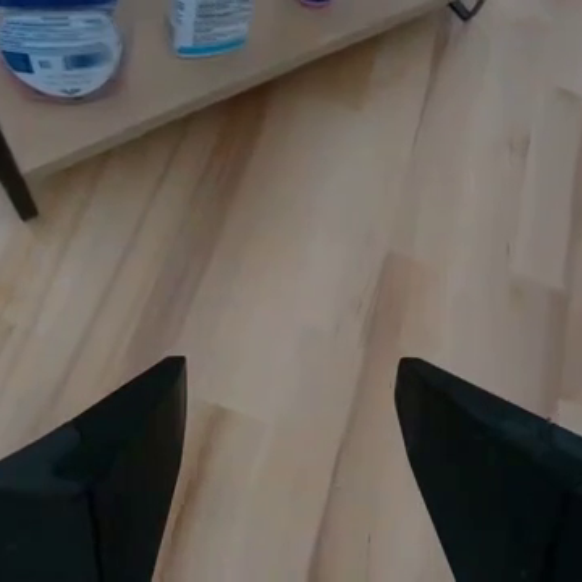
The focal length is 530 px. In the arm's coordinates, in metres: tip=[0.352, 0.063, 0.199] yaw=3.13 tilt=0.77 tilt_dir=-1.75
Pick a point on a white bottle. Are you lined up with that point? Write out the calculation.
White bottle: pixel (225, 31)
Where the gripper would land if lowered straight down: (215, 470)
Gap right in the image ≈ -0.007 m
Gap up in the image ≈ 0.245 m
Image right, in the arm's axes = (cos(yaw), sin(yaw)) = (cos(3.13), sin(3.13)) = (-1.000, 0.012)
Image up, in the arm's axes = (-sin(yaw), cos(yaw)) = (-0.012, -1.000)
Move = gap right × image right + gap up × image up = -0.007 × (-1.000, 0.012) + 0.245 × (-0.012, -1.000) = (0.004, -0.245) m
Target = tip + move = (0.352, 0.063) + (0.004, -0.245) = (0.356, -0.182) m
Length of the move = √(0.004² + (-0.245)²) = 0.245 m
Lined up (within 0.02 m)? 0.245 ≥ 0.02, so no
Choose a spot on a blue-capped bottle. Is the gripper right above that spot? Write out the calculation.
Blue-capped bottle: pixel (57, 34)
Where the gripper would land if lowered straight down: (215, 470)
Gap right in the image ≈ -0.092 m
Gap up in the image ≈ 0.192 m
Image right, in the arm's axes = (cos(yaw), sin(yaw)) = (cos(3.13), sin(3.13)) = (-1.000, 0.012)
Image up, in the arm's axes = (-sin(yaw), cos(yaw)) = (-0.012, -1.000)
Move = gap right × image right + gap up × image up = -0.092 × (-1.000, 0.012) + 0.192 × (-0.012, -1.000) = (0.090, -0.193) m
Target = tip + move = (0.352, 0.063) + (0.090, -0.193) = (0.442, -0.130) m
Length of the move = √(0.090² + (-0.193)²) = 0.213 m
Lined up (within 0.02 m)? 0.213 ≥ 0.02, so no
